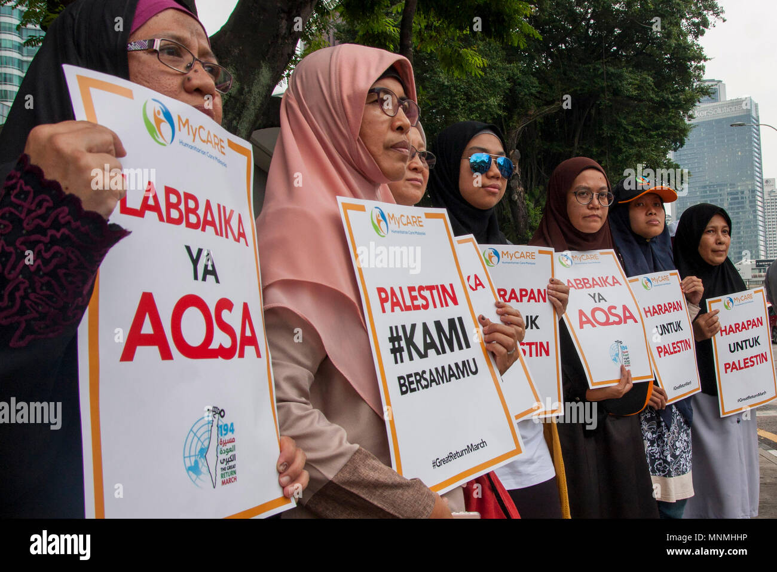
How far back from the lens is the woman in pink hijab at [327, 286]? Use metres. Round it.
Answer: About 1.26 metres.
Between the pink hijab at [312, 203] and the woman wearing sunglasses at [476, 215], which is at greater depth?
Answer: The woman wearing sunglasses.
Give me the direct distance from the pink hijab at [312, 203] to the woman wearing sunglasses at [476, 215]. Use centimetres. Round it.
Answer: About 72 centimetres.
